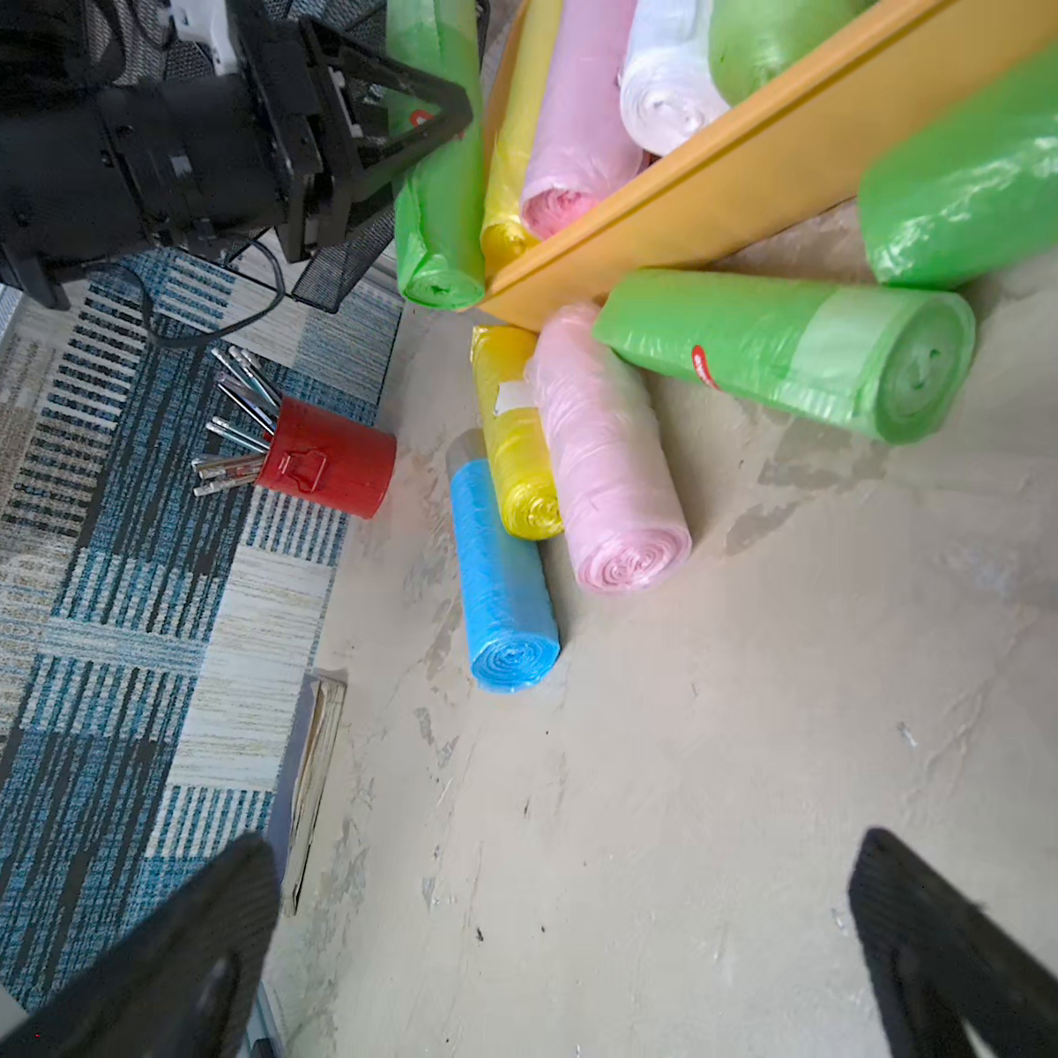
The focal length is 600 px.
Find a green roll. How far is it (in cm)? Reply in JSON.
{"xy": [855, 358], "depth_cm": 16.9}
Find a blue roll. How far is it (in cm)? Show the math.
Location: (509, 622)
Edge pixels: (492, 478), (519, 690)
Size in the image = √((519 − 492)² + (690 − 478)²) = 214 px
Physical size ≈ 11.6 cm
Depth = focal length × physical size ÷ size in the image = 600 × 11.6 ÷ 214 = 32.5 cm
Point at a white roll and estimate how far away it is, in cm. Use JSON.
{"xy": [673, 100], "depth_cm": 22.2}
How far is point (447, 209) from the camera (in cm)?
30.2
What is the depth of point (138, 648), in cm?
64.8
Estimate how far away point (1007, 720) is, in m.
0.152
